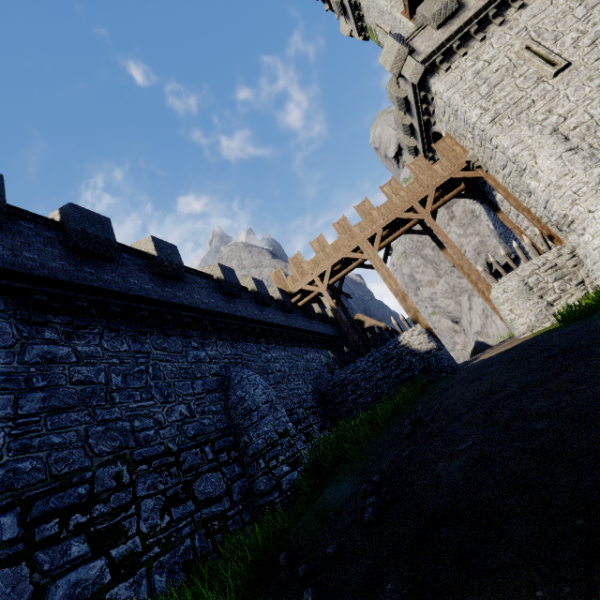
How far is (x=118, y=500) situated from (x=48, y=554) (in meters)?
1.48

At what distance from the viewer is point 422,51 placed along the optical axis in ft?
54.7

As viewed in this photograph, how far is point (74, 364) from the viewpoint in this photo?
26.3 feet

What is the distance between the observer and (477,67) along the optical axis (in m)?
15.6

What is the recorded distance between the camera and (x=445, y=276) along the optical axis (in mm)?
50562

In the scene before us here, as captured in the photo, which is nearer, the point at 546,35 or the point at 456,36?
the point at 546,35

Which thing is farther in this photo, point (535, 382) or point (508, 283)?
point (508, 283)

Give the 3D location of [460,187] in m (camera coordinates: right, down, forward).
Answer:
(10.96, -7.64, 20.45)

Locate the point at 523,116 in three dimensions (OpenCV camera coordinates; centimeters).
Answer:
(1059, -868, 1421)

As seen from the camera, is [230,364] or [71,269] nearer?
[71,269]

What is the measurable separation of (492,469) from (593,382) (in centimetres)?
259

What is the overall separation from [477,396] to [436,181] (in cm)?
1480

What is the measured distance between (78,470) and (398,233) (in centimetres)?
2124

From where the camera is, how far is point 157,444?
8.55 meters

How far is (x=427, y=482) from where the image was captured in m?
5.22

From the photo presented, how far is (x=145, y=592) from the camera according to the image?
6438mm

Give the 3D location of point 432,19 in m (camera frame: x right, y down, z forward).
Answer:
(7.19, -15.21, 16.25)

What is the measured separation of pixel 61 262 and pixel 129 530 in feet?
24.3

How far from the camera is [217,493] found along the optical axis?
917 cm

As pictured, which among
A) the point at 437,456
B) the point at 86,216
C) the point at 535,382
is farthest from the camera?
the point at 86,216

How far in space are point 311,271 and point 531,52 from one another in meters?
15.9

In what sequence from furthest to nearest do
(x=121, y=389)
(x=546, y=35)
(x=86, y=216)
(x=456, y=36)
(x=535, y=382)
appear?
(x=456, y=36) > (x=546, y=35) > (x=86, y=216) > (x=121, y=389) > (x=535, y=382)

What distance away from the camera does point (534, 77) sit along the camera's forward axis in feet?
46.9
